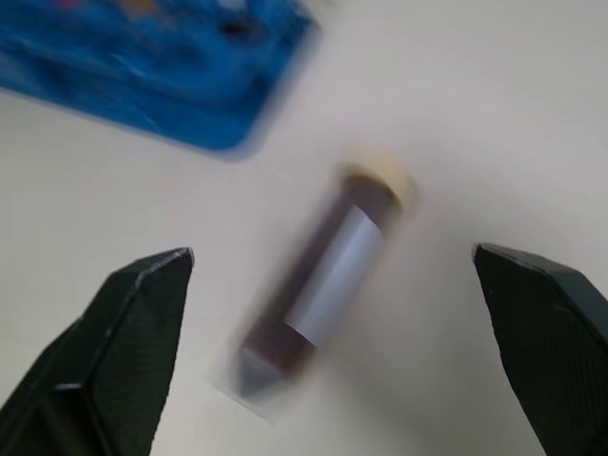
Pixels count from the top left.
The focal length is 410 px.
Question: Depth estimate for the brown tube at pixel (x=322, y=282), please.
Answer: I'd say 17.0 centimetres.

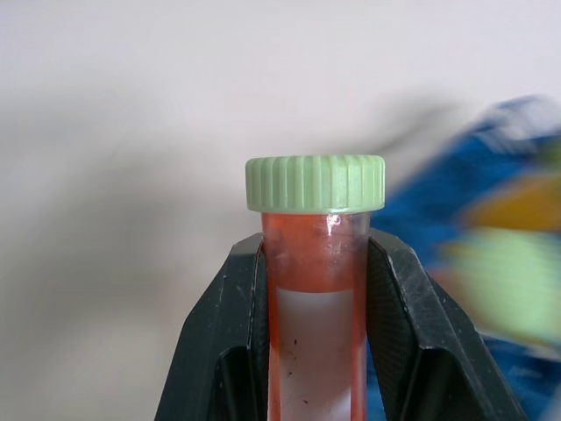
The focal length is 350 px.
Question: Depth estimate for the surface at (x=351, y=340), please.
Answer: I'd say 8.4 centimetres.

